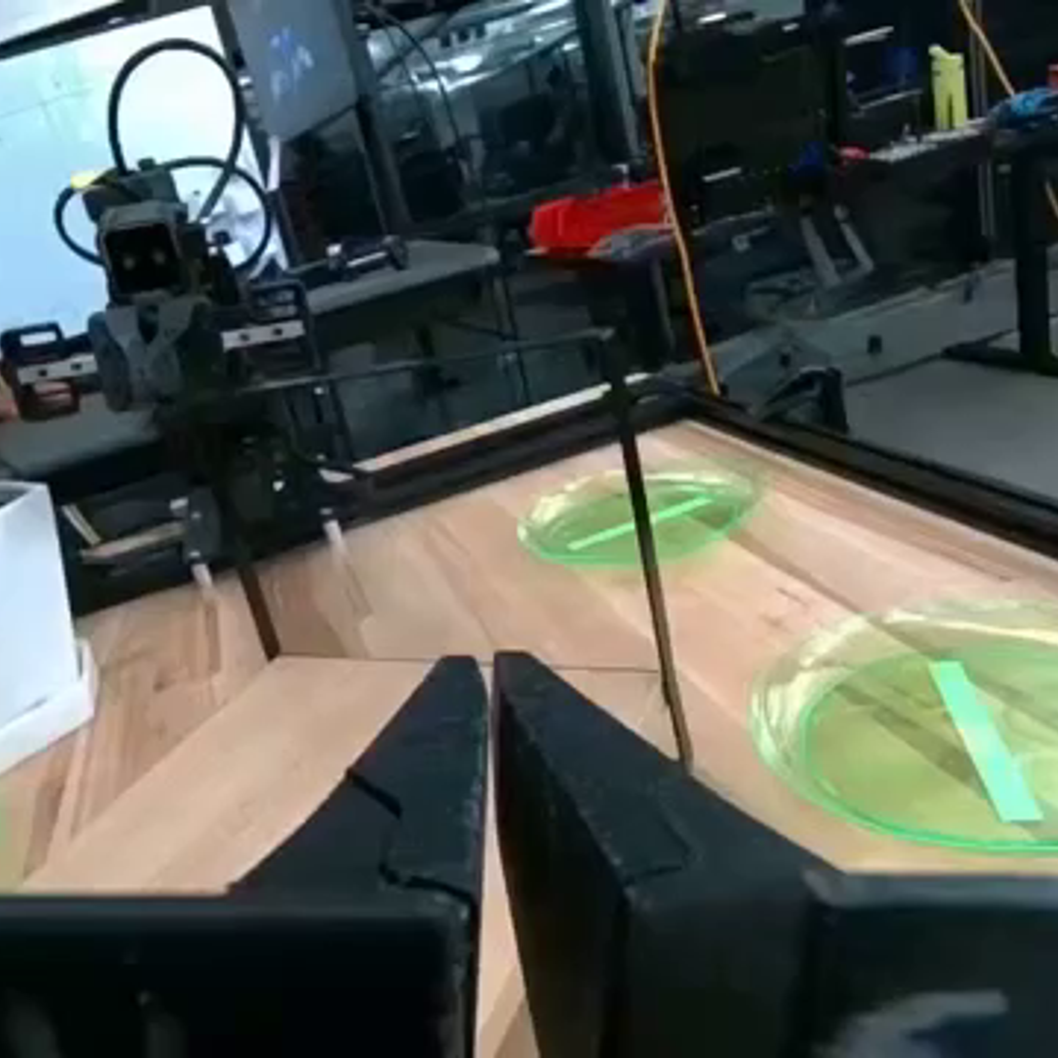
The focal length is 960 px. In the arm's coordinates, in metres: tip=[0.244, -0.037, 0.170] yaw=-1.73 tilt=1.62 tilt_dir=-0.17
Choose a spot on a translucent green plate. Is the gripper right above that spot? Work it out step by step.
Translucent green plate: at (994, 724)
Spot straight below the gripper: below the image
Gap right in the image ~ 0.174 m
Gap up in the image ~ 0.221 m
Image right, in the arm's axes = (cos(yaw), sin(yaw)) = (cos(-1.73), sin(-1.73)) = (-0.159, -0.987)
Image up, in the arm's axes = (-sin(yaw), cos(yaw)) = (0.987, -0.159)
Move = gap right * image right + gap up * image up = 0.174 * (-0.159, -0.987) + 0.221 * (0.987, -0.159) = (0.190, -0.207) m
Target = tip + move = (0.244, -0.037) + (0.190, -0.207) = (0.434, -0.244) m
Distance to move = sqrt(0.190**2 + (-0.207)**2) = 0.281 m
Lined up (within 0.02 m)? 0.281 >= 0.02, so no
